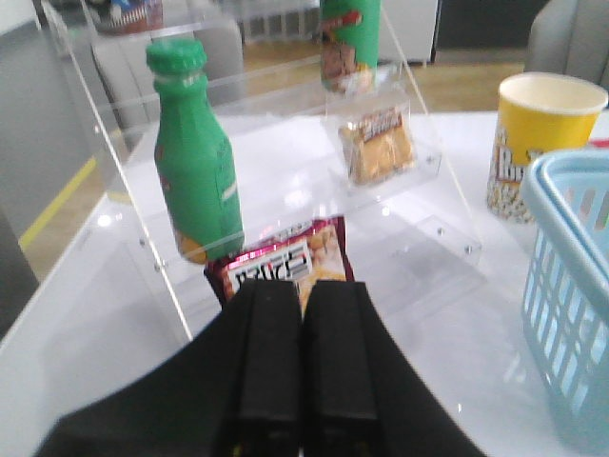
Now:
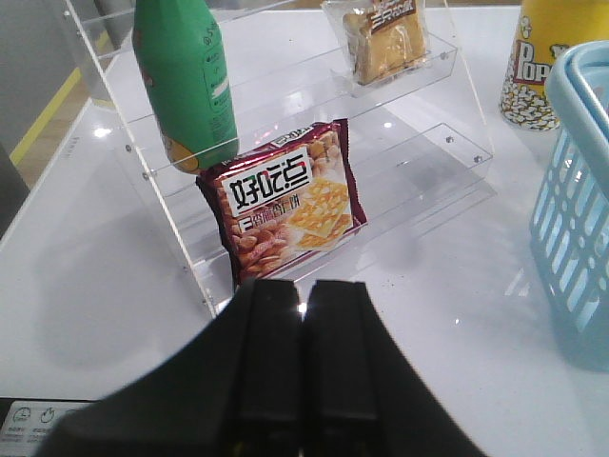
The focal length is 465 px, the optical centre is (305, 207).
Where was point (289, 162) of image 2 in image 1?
[291, 254]
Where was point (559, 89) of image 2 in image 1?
[532, 193]
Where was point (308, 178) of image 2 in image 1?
[308, 268]
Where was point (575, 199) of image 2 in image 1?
[557, 289]
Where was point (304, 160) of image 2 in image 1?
[305, 252]
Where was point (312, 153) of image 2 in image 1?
[312, 246]
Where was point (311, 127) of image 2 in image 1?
[311, 222]
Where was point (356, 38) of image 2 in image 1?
[350, 146]
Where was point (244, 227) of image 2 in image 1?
hidden
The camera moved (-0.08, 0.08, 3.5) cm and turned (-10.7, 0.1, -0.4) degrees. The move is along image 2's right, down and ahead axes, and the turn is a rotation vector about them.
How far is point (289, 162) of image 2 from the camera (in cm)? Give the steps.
Same point in image 1: (291, 254)
Lens distortion: small
Corrected for the turn = (291, 254) rotated by (10.7, -0.1, 0.4) degrees = (290, 167)
Parallax in y = 167 - 162 = 5 px, too small to triangulate
Depth ~ 39.5 cm
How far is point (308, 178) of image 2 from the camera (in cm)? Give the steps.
Same point in image 1: (308, 268)
Lens distortion: small
Corrected for the turn = (308, 268) rotated by (10.7, -0.1, 0.4) degrees = (307, 181)
Parallax in y = 181 - 178 = 3 px, too small to triangulate
Depth ~ 41.1 cm
